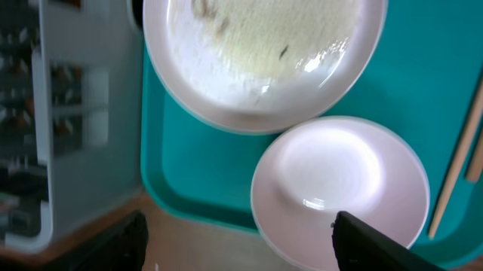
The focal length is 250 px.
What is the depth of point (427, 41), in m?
0.186
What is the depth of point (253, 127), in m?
0.207
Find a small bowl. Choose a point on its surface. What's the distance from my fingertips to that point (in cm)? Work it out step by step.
Where the fingertips would meet: at (238, 224), depth ≈ 9.5 cm
Small bowl: at (339, 165), depth ≈ 20.1 cm
Forward = object depth - fingertip depth = 20.1 - 9.5 = 10.6 cm
Right of the fingertips ≈ 8.3 cm
Down from the fingertips ≈ -0.9 cm
Straight-line distance = √(forward² + right² + down²) = √(10.6² + 8.3² + (-0.9)²) = 13.5 cm
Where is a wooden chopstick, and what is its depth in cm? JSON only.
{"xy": [477, 106], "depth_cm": 18.5}
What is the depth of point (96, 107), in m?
0.184
